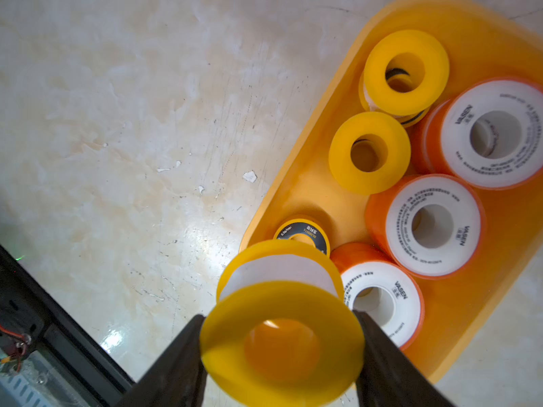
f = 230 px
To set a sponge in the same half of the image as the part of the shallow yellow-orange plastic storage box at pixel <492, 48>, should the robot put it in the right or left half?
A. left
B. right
B
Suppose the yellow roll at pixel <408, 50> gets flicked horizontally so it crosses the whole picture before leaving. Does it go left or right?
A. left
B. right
A
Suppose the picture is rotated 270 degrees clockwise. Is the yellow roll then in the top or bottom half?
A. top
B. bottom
A
